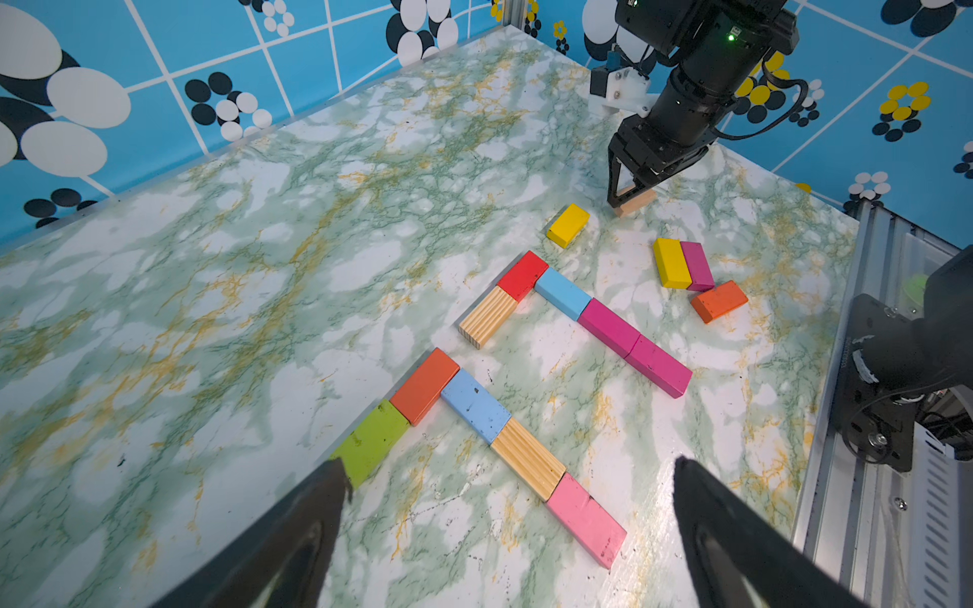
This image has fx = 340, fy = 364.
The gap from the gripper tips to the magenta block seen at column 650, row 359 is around 0.29 m.
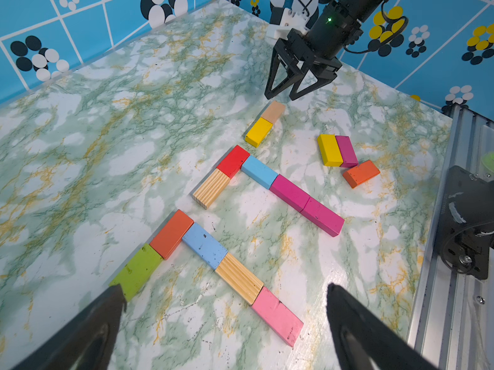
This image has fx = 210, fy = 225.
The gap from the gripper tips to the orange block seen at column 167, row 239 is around 0.21 m.
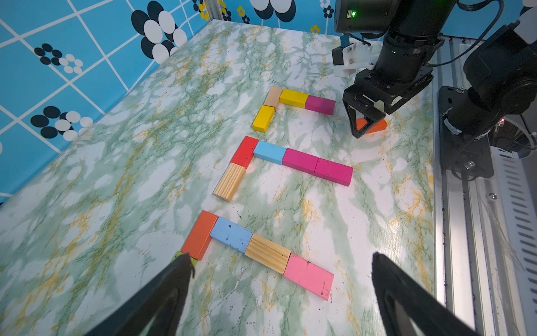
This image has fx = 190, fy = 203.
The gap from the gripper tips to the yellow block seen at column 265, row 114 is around 0.33 m.
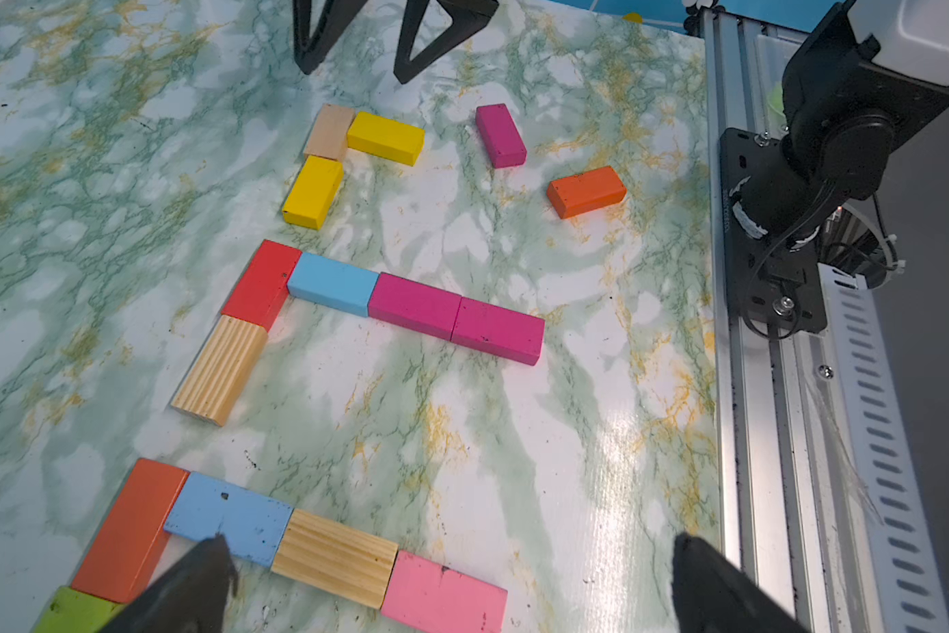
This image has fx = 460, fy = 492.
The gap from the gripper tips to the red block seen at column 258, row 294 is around 0.25 m.
